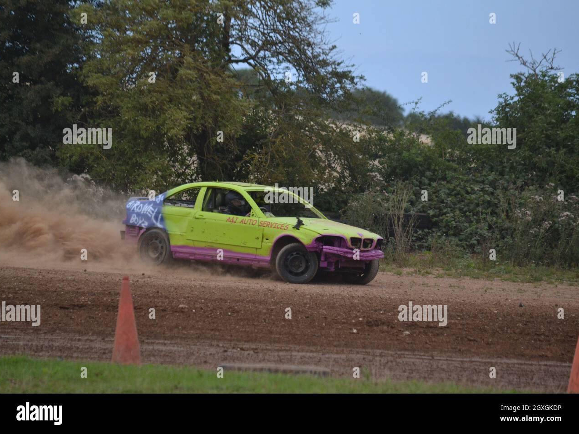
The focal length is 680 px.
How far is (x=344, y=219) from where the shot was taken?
20111 millimetres

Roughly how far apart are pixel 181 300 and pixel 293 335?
2433mm

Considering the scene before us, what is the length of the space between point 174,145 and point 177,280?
28.7ft

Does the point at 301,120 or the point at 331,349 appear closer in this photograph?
the point at 331,349

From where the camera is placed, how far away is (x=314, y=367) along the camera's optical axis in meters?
6.72

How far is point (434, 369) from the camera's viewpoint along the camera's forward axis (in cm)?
708

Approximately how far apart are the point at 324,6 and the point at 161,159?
731cm

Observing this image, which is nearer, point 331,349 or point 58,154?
point 331,349

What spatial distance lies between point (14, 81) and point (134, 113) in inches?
227

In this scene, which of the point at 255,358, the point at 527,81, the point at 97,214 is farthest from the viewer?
the point at 527,81

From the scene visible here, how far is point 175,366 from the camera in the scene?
6.74 m

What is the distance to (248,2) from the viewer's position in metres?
20.7

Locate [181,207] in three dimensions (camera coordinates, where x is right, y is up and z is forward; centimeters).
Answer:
(-220, 19, 1396)

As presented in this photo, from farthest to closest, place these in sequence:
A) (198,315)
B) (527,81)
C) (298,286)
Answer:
(527,81), (298,286), (198,315)

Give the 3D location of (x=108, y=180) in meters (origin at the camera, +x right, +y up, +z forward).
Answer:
(-5.50, 1.12, 20.74)

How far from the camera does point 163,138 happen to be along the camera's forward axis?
779 inches

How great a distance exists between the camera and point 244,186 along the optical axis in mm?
13765

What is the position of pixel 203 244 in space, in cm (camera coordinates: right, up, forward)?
(-170, -54, 1352)

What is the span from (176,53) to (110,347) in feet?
46.0

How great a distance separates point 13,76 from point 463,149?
50.0 ft

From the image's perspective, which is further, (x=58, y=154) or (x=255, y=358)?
(x=58, y=154)

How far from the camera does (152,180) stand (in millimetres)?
19309

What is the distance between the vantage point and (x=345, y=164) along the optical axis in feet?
73.6
